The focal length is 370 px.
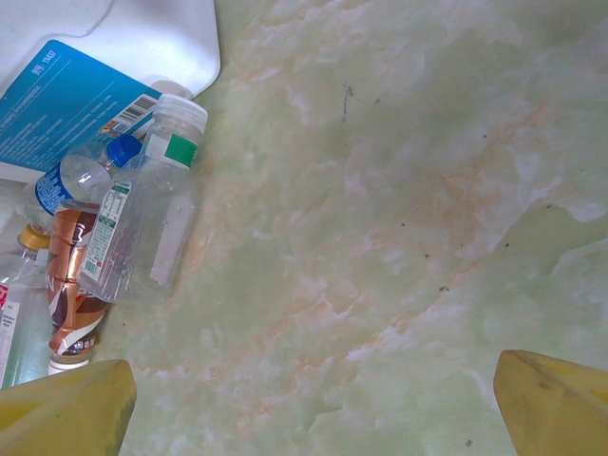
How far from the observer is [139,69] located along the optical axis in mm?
287

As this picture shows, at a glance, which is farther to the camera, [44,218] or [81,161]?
[44,218]

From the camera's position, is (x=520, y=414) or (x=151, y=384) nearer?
(x=520, y=414)

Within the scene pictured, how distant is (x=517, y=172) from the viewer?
0.182 m

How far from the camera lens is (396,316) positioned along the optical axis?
0.202 metres

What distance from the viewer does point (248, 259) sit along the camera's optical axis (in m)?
0.269

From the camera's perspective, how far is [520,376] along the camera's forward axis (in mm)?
83

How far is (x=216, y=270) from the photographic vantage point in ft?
0.935

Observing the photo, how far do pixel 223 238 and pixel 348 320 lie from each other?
122mm

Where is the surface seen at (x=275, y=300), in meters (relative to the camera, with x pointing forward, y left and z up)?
(0.249, 0.021, -0.048)

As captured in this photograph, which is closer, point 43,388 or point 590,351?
point 43,388

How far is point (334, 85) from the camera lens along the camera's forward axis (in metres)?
0.254

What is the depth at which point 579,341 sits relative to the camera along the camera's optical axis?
156 millimetres

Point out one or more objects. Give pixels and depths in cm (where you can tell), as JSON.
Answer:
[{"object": "clear white-capped bottle", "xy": [143, 228]}, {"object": "marbled green tabletop", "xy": [381, 237], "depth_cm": 21.5}, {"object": "amber bottle", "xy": [71, 285], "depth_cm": 31.1}]

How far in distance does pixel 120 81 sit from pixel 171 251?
0.142 metres

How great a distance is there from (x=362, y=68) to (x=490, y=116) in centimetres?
9.1

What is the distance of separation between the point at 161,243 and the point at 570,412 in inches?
10.76

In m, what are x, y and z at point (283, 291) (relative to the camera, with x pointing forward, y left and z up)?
(0.246, 0.015, -0.042)
